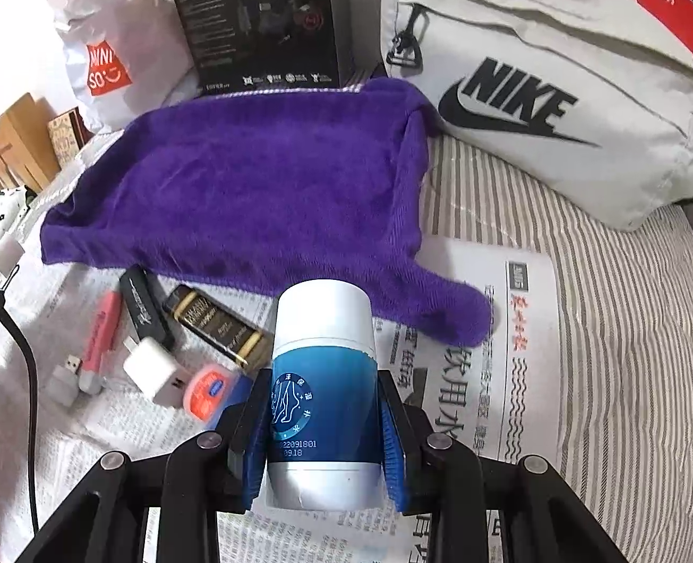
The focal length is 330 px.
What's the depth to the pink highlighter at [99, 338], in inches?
It's roughly 7in from the lens.
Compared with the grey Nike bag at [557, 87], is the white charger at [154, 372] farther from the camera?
nope
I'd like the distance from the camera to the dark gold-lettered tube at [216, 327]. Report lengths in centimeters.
Somewhere near 18cm.
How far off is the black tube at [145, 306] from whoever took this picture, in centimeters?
I'd say 18cm.
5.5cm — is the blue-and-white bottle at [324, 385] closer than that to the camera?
nope
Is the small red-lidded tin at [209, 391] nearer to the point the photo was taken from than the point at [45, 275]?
yep
